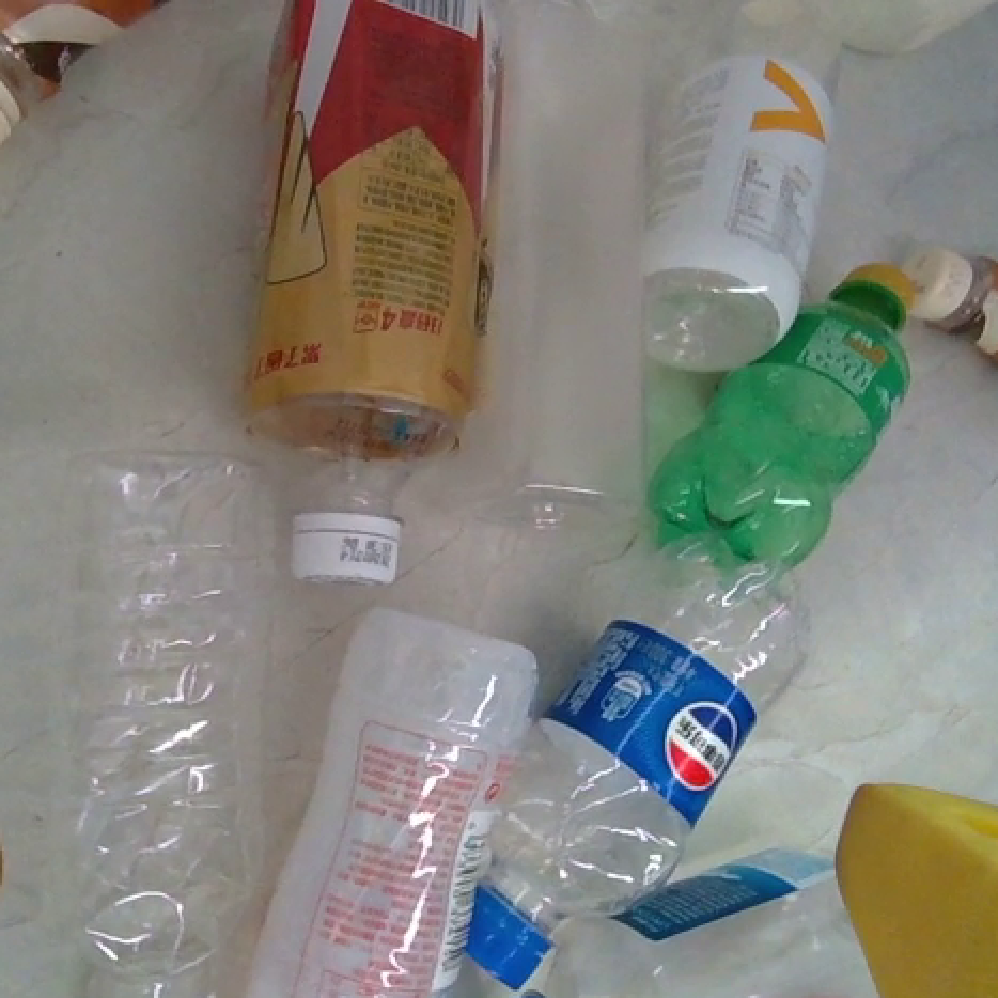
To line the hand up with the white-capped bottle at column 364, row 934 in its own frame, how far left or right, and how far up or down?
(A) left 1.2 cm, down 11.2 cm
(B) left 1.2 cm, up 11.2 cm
(A)
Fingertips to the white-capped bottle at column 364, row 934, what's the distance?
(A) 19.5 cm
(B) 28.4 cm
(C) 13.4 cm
(C)
